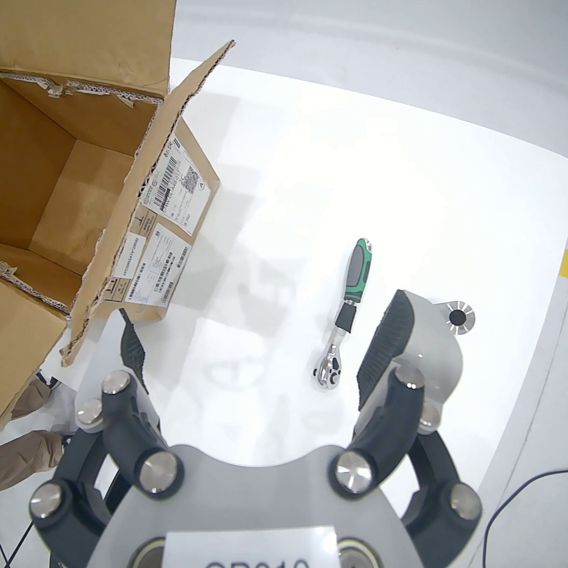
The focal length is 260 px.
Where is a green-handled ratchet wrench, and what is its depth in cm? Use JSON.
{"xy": [327, 372], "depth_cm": 33.6}
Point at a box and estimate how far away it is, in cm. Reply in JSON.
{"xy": [75, 186], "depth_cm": 43.2}
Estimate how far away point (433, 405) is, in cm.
7.9
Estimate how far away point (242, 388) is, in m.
0.363
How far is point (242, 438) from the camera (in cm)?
35.4
